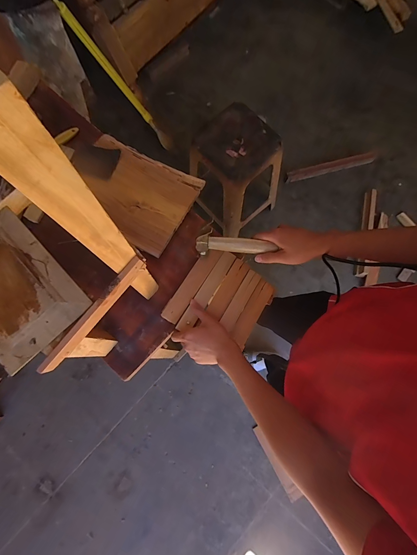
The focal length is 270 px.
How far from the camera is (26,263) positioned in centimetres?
42.0

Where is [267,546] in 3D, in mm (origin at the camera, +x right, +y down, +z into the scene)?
(271, 1250, 1172)

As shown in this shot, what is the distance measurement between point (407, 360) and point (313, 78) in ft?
5.192

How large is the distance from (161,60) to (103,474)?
6.888ft

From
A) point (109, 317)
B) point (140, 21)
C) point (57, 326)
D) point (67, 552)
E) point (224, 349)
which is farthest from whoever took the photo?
point (140, 21)

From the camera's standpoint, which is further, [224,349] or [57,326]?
[224,349]

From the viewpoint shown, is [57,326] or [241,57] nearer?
[57,326]

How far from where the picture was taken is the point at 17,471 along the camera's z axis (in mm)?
1298

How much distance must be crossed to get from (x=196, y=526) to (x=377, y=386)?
1.434 meters

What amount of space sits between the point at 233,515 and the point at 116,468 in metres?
0.607

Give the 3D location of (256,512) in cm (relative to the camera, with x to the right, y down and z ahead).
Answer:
(23.0, 112.5, 121.8)

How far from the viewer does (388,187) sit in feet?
4.397

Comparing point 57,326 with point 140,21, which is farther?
point 140,21

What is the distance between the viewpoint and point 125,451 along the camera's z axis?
128.5cm

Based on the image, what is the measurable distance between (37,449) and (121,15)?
6.832 feet

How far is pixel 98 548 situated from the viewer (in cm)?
116.4

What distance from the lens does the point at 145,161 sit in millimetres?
710

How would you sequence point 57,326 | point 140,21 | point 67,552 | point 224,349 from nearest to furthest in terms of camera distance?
point 57,326, point 224,349, point 67,552, point 140,21

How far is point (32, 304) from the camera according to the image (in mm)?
401

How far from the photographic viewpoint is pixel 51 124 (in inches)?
29.22

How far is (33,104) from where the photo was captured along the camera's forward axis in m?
0.759

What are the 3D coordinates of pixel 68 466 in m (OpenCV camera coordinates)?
(-0.686, 0.932, 1.300)

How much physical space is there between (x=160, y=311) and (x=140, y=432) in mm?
1009
